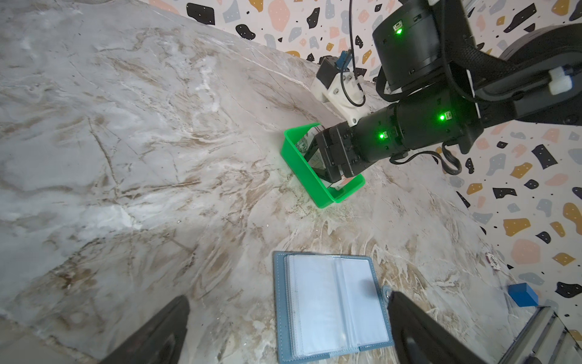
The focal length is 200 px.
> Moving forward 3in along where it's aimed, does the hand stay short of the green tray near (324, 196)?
yes
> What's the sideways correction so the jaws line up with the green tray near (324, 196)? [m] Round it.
Looks like 0.05m right.
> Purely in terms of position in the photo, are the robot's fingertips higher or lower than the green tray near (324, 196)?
The robot's fingertips are lower in the photo.
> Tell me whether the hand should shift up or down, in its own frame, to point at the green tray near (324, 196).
Move down.
